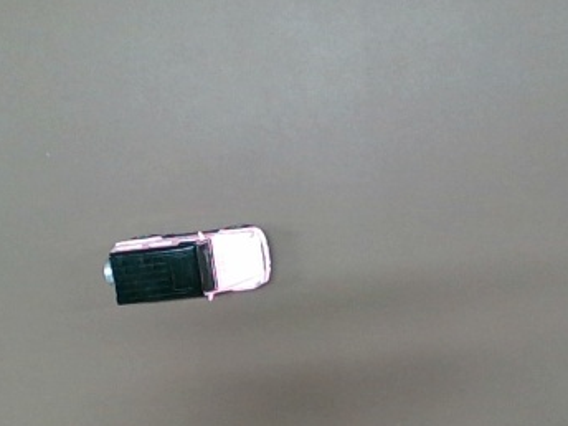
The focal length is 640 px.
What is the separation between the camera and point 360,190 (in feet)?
1.75

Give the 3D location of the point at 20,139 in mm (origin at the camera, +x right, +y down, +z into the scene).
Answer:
(-218, -60, 547)

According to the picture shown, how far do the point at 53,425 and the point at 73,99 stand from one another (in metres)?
0.29

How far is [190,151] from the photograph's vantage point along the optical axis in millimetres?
539

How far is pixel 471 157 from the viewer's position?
52.3cm

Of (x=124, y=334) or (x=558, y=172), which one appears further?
(x=124, y=334)

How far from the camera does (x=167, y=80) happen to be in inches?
21.01

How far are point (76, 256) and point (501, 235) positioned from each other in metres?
0.36

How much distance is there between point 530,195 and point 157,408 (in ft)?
1.22

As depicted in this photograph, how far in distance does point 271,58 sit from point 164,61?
0.285 ft

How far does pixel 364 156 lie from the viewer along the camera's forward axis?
0.53 m

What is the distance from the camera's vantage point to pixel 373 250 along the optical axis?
0.54 meters

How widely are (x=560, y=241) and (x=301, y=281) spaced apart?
0.721ft

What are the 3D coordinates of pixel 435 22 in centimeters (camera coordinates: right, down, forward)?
(12.0, -15.0, 51.4)

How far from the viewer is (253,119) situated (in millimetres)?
532

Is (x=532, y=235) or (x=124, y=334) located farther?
(x=124, y=334)

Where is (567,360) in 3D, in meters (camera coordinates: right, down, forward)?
(0.245, 0.128, 0.533)

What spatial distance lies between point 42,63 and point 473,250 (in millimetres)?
386

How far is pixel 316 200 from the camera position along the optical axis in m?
0.54

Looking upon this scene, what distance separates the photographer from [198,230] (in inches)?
21.46
